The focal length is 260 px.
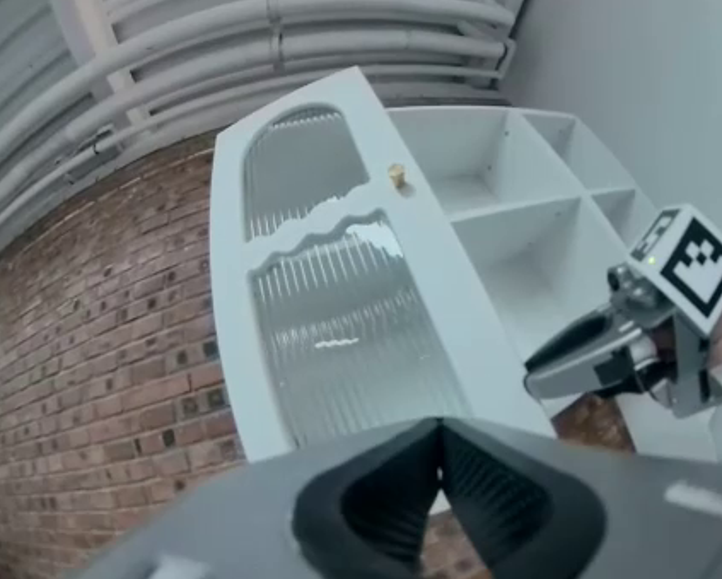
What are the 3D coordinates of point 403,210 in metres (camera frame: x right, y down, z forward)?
(0.043, -0.084, 0.266)

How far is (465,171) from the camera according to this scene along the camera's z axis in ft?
2.312

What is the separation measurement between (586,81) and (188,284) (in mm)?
1638

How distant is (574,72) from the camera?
2.207 feet

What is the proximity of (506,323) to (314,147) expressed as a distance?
53.2cm

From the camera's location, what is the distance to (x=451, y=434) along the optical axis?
0.089 m

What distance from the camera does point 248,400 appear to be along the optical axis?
0.869 ft

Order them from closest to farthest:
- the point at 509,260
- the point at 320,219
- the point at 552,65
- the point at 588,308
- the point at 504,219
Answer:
the point at 320,219 < the point at 504,219 < the point at 588,308 < the point at 509,260 < the point at 552,65

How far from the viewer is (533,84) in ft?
2.958

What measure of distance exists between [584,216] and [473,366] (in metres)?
0.488

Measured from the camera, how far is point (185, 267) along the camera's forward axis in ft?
2.301

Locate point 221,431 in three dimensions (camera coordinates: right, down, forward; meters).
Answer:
(-0.328, 0.312, 0.533)

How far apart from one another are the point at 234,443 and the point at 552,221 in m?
0.884

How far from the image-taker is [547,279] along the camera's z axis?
56.9 cm

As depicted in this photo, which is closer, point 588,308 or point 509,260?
point 588,308

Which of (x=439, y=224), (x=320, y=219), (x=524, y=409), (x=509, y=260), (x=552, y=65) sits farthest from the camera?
(x=552, y=65)

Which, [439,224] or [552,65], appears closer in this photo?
[439,224]

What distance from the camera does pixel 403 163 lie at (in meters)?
0.285

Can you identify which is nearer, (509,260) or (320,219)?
(320,219)

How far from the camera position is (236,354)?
0.286 m

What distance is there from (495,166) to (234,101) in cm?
103.0

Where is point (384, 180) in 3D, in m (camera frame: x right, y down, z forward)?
(0.024, -0.126, 0.285)

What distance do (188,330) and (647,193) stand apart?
5.232ft
